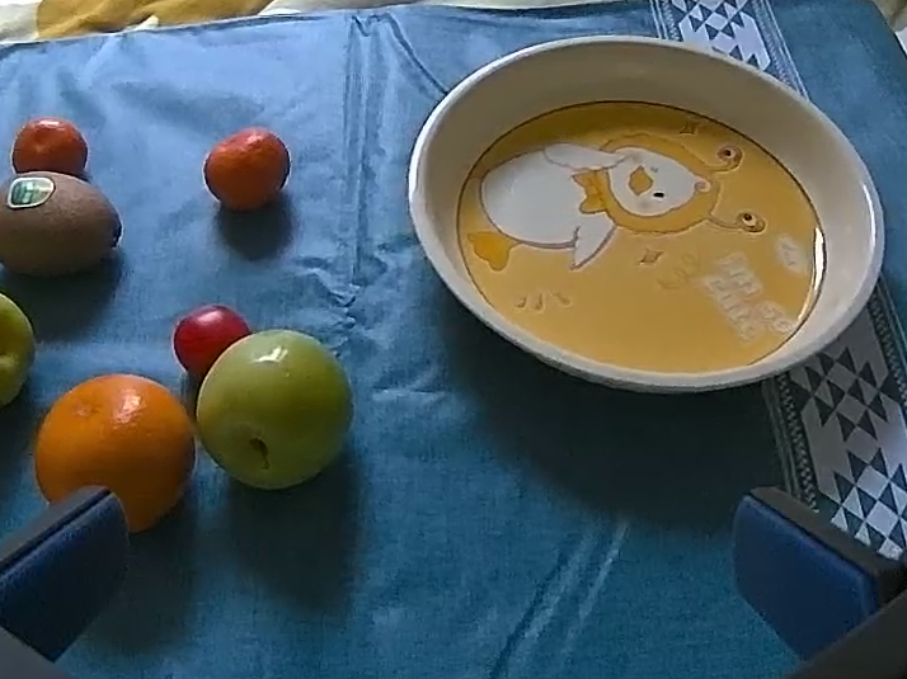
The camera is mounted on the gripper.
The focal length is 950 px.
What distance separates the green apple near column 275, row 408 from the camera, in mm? 313
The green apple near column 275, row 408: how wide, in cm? 5.5
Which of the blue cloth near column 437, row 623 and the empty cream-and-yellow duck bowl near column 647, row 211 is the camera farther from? empty cream-and-yellow duck bowl
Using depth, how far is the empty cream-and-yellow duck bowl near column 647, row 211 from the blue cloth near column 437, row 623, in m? 0.205
